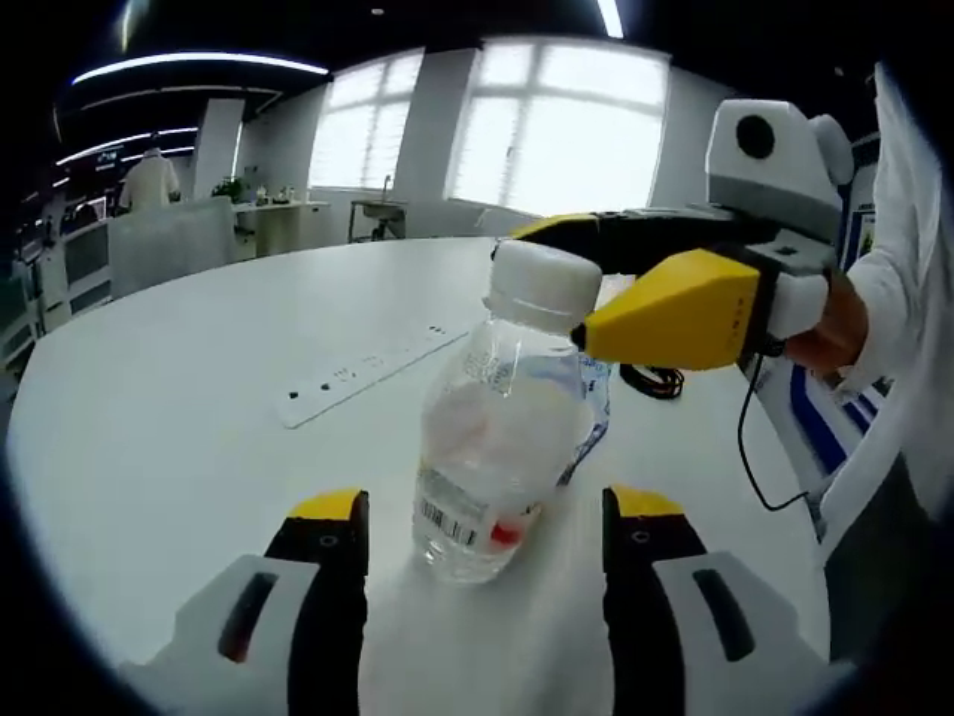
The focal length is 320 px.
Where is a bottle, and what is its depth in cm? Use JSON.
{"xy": [501, 421], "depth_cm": 8.8}
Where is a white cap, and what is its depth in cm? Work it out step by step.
Position in the image: (544, 287)
Endpoints: (531, 323), (554, 249)
Span in the image = √((554 - 531)² + (323 - 249)²) = 77 px
True span ≈ 2.0 cm
Depth = focal length × true span / span in the image = 320 × 2.0 / 77 = 8.3 cm
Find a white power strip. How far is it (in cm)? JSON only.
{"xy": [306, 399], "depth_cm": 25.8}
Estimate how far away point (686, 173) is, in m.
1.66
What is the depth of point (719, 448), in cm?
31.2
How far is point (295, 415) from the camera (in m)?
0.24
